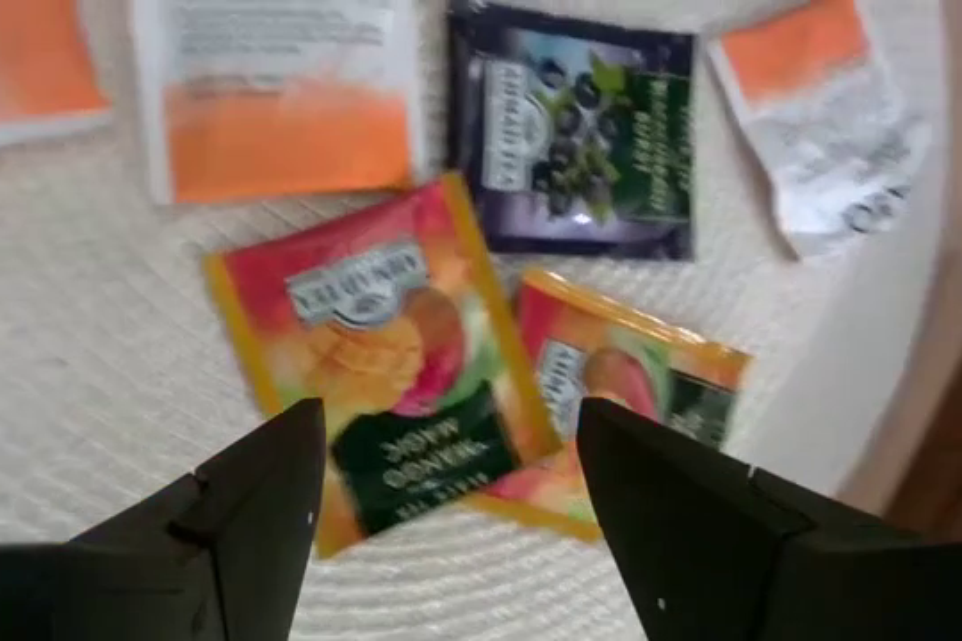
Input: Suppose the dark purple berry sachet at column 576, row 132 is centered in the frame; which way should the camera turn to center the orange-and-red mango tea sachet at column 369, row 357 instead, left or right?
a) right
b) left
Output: b
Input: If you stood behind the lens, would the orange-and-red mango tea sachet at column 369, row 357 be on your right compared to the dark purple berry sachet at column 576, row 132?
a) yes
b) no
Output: b
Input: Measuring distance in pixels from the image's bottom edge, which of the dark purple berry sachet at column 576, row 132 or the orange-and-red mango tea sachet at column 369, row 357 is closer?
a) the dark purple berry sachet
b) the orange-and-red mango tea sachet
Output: b
